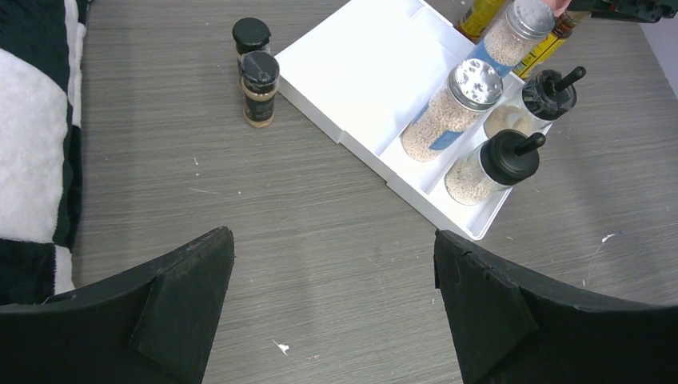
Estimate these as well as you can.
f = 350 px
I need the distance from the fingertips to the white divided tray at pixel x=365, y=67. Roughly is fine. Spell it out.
Forty-three centimetres
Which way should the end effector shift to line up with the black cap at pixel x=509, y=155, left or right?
Right
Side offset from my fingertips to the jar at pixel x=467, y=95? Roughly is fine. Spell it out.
Right: thirteen centimetres
